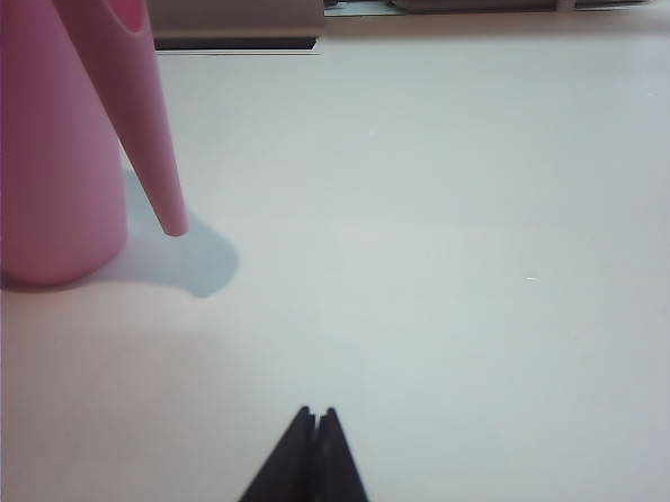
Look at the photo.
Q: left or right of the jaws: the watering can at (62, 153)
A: Left!
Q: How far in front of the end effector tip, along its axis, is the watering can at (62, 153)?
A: The watering can at (62, 153): 17 cm.
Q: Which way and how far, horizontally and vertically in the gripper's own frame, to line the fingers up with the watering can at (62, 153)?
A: Move the gripper 15 cm left and 2 cm down.
